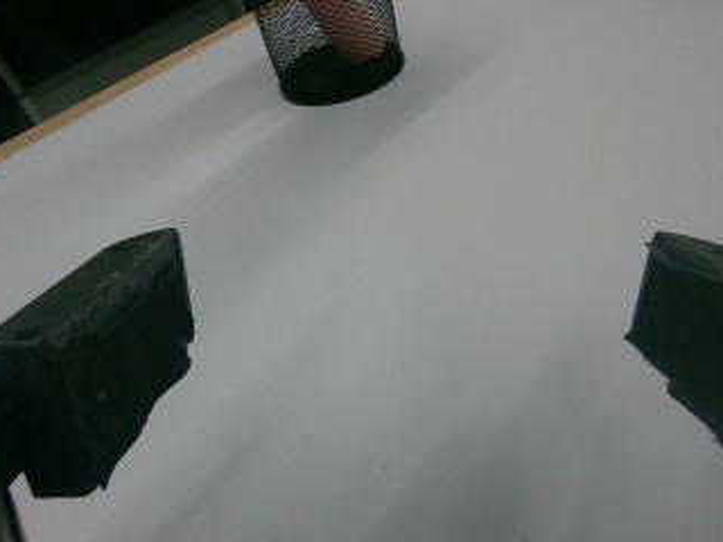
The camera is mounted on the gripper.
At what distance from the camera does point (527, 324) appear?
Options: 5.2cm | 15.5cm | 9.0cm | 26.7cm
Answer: 15.5cm
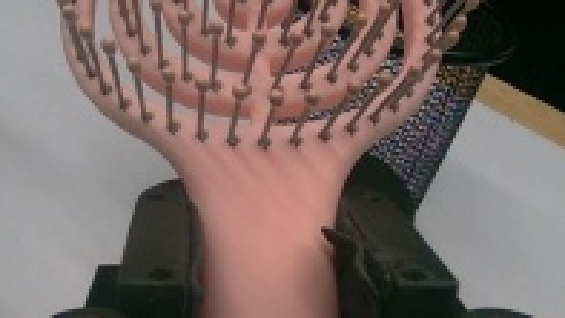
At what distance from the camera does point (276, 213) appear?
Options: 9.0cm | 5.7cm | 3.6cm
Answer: 9.0cm
